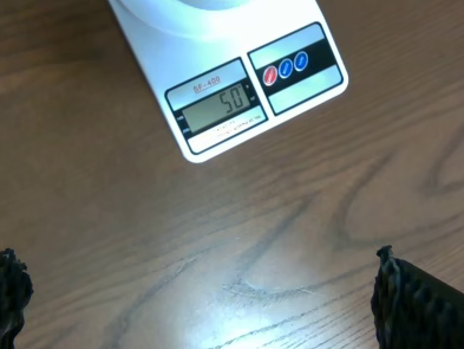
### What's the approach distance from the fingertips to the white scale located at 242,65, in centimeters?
Roughly 23.0 cm.

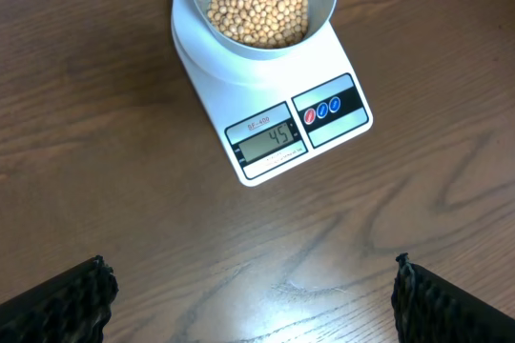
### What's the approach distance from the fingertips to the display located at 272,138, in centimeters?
Roughly 21.5 cm.

